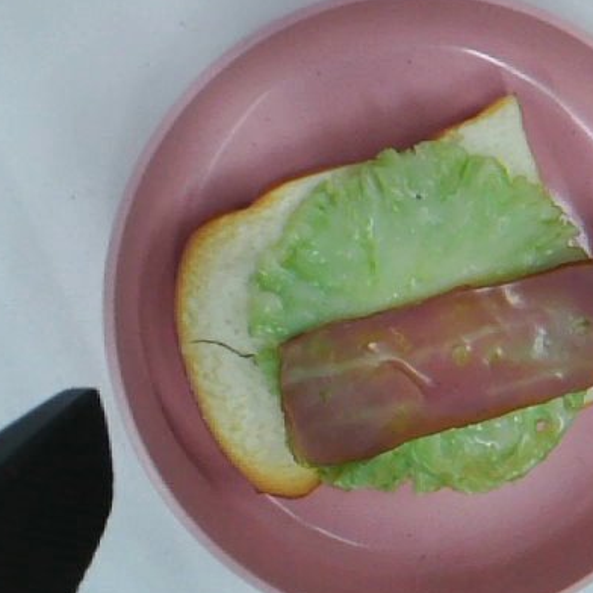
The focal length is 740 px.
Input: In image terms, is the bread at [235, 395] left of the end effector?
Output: yes
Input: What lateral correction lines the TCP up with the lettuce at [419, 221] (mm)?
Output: 12mm to the right
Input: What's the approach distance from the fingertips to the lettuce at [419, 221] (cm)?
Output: 13cm
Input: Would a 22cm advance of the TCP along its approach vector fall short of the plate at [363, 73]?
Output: no
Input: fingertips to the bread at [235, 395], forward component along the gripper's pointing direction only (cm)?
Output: 11cm
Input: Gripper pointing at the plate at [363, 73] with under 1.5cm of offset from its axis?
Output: no
